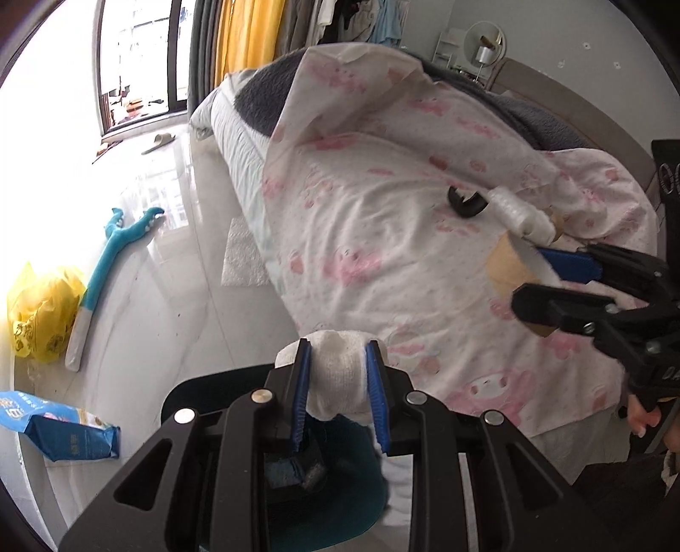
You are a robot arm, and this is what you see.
The distance from the camera to the spot at pixel (402, 381) is 3.6 in.
Checking the spot at pixel (496, 381) against the spot at pixel (507, 225), the one with less depth is the spot at pixel (496, 381).
The distance from the camera to the spot at pixel (366, 149) comes out to 12.5 in.
Looking through the camera, the spot at pixel (264, 275) is about 27.5 in away.
Looking through the camera, the spot at pixel (488, 297) is about 6.9 in away.
The range from the camera to the spot at pixel (131, 301) is 22.0 in.
The Euclidean distance from the spot at pixel (402, 381) to the spot at pixel (488, 297) measures 5.0 in.
